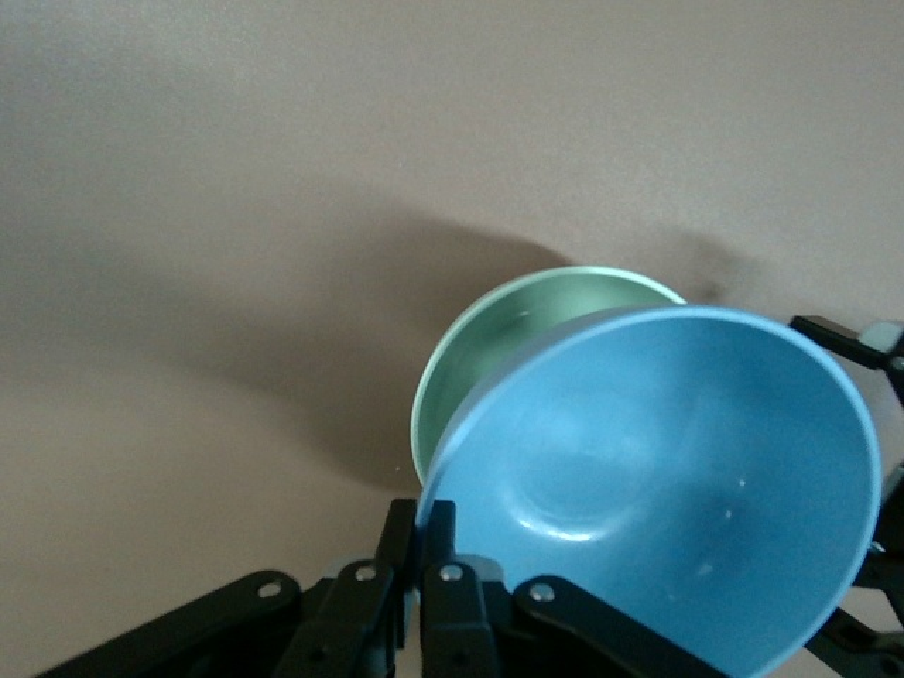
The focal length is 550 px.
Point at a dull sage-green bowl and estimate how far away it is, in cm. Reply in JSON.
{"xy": [516, 322], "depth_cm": 23.8}
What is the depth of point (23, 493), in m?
0.266
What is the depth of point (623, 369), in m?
0.174
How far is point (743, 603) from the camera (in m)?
0.168
